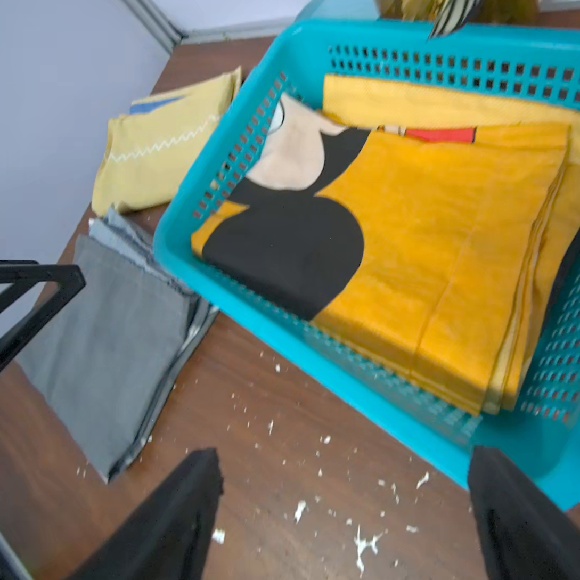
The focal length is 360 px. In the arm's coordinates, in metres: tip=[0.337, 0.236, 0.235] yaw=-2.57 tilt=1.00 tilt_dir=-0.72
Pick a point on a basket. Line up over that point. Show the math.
Basket: at (577, 45)
Going straight down, the gripper lands at: (430, 469)
Offset right in the picture ~ 0.136 m
Offset up in the picture ~ 0.224 m
Picture right, in the arm's axes = (cos(yaw), sin(yaw)) = (cos(-2.57), sin(-2.57)) = (-0.841, -0.541)
Picture up, in the arm's axes = (-sin(yaw), cos(yaw)) = (0.541, -0.841)
Move = offset right * picture right + offset up * picture up = 0.136 * (-0.841, -0.541) + 0.224 * (0.541, -0.841) = (0.007, -0.262) m
Goal = tip + move = (0.337, 0.236) + (0.007, -0.262) = (0.344, -0.026) m
Distance to move = sqrt(0.007**2 + (-0.262)**2) = 0.262 m
Lined up before moving (within 0.02 m)? 0.262 >= 0.02, so no
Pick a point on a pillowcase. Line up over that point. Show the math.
Pillowcase: at (438, 234)
Going straight down, the gripper lands at: (430, 469)
Offset right in the picture ~ 0.034 m
Offset up in the picture ~ 0.151 m
Picture right, in the arm's axes = (cos(yaw), sin(yaw)) = (cos(-2.57), sin(-2.57)) = (-0.841, -0.541)
Picture up, in the arm's axes = (-sin(yaw), cos(yaw)) = (0.541, -0.841)
Move = offset right * picture right + offset up * picture up = 0.034 * (-0.841, -0.541) + 0.151 * (0.541, -0.841) = (0.053, -0.145) m
Goal = tip + move = (0.337, 0.236) + (0.053, -0.145) = (0.390, 0.091) m
Distance to move = sqrt(0.053**2 + (-0.145)**2) = 0.154 m
Lined up before moving (within 0.02 m)? 0.154 >= 0.02, so no
